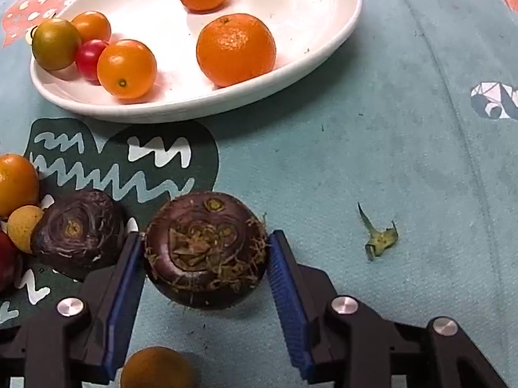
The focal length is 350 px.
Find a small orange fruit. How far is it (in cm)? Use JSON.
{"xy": [236, 48], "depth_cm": 17.9}
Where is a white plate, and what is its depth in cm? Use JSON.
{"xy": [315, 12], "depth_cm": 24.3}
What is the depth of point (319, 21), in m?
0.233
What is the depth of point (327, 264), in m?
0.132
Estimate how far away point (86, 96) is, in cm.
22.9
